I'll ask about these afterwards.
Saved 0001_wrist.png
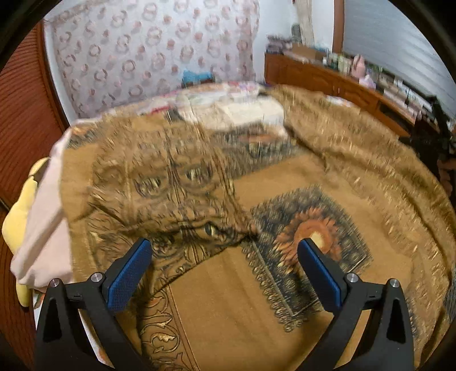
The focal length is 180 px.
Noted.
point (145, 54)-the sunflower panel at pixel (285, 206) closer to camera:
the sunflower panel at pixel (285, 206)
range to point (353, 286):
5.4 centimetres
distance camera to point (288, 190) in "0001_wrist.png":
15.4 centimetres
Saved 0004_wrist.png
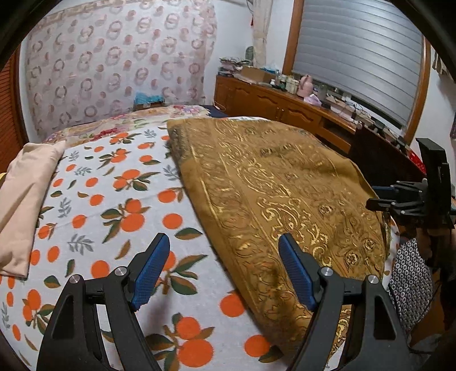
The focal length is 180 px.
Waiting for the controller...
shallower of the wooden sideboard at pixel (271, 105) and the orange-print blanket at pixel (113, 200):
the orange-print blanket
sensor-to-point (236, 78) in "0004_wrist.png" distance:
168.9 centimetres
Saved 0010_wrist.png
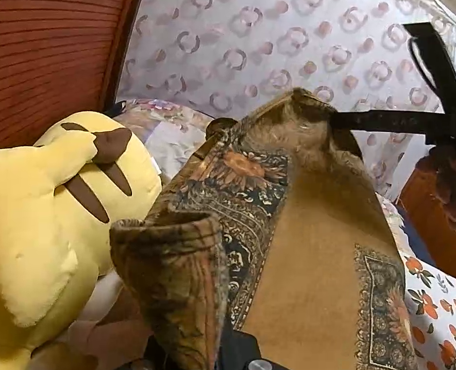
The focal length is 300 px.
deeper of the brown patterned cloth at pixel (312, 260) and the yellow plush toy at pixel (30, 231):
the yellow plush toy
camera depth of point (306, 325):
12.6 centimetres
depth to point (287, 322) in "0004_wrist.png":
9.5 centimetres
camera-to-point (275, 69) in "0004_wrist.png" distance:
158.5 centimetres
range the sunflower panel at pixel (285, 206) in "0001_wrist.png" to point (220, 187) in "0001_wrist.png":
5.9 centimetres
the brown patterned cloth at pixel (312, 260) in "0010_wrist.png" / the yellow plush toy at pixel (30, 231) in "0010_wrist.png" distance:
25.3 centimetres
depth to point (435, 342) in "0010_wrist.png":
22.4 centimetres
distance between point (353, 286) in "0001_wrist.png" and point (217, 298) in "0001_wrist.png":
8.1 centimetres
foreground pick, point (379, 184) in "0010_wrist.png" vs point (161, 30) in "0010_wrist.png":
point (161, 30) in "0010_wrist.png"
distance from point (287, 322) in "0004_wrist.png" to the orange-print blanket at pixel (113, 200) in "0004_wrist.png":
21.3 centimetres
